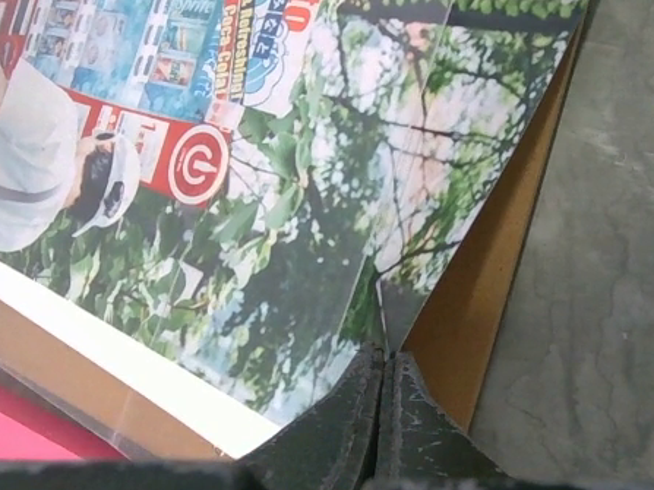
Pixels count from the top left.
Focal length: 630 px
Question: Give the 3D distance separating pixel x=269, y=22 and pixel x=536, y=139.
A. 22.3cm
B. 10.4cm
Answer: B

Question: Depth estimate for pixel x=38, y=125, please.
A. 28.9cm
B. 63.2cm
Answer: A

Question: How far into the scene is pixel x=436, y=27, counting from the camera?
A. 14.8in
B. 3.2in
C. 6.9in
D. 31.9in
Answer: C

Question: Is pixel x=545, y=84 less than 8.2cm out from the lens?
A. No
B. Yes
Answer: A

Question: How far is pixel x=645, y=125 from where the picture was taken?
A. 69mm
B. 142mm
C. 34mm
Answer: B

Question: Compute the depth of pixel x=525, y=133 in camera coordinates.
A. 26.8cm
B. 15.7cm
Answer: B

